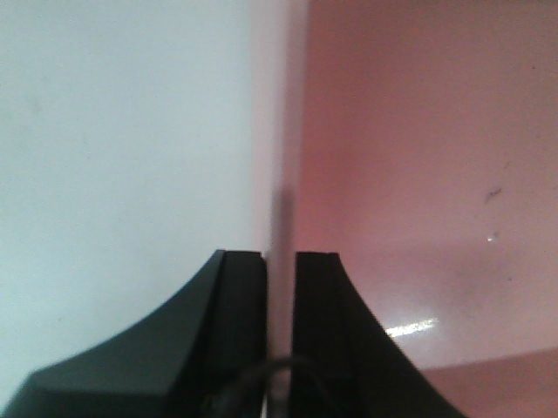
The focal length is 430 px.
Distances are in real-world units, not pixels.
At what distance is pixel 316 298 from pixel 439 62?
0.381 ft

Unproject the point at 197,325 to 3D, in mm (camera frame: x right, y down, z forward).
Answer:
(-13, 25, 78)

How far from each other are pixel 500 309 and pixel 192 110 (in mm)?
163

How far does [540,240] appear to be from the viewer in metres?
0.190

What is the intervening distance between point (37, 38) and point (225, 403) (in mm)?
158

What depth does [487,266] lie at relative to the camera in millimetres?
189

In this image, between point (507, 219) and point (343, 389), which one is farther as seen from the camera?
point (507, 219)

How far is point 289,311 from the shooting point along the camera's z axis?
0.290 ft

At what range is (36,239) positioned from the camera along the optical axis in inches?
7.08

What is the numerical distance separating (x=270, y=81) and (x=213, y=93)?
27 mm

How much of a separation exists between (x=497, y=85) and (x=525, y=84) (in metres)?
0.012

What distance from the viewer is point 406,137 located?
171 millimetres

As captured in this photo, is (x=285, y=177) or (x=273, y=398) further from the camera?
(x=285, y=177)

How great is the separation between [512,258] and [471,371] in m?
0.060

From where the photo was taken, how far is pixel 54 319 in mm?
187

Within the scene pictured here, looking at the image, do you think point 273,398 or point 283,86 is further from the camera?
point 283,86

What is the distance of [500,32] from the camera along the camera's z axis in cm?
16.7

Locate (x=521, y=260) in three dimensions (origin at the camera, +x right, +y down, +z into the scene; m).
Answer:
(0.111, 0.032, 0.191)

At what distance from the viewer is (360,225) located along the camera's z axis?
0.177 metres

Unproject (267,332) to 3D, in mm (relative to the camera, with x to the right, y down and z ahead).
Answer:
(0, 29, 88)

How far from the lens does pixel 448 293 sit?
0.190m
